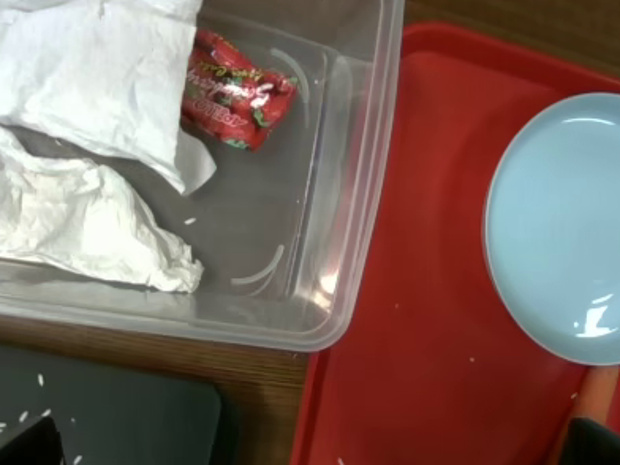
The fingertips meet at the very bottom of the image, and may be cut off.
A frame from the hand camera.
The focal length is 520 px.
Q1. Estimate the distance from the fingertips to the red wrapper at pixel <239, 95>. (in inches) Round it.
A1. 10 inches

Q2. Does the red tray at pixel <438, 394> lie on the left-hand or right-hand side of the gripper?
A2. Right

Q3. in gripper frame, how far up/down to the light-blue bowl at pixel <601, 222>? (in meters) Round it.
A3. 0.06 meters down

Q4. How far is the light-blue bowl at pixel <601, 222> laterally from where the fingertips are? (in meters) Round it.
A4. 0.21 meters right

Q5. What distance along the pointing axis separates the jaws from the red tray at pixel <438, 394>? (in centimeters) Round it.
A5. 20 centimeters

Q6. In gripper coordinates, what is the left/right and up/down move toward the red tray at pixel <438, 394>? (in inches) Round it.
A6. 3 inches right, then 6 inches down

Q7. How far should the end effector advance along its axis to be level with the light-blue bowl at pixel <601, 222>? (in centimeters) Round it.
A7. 27 centimeters

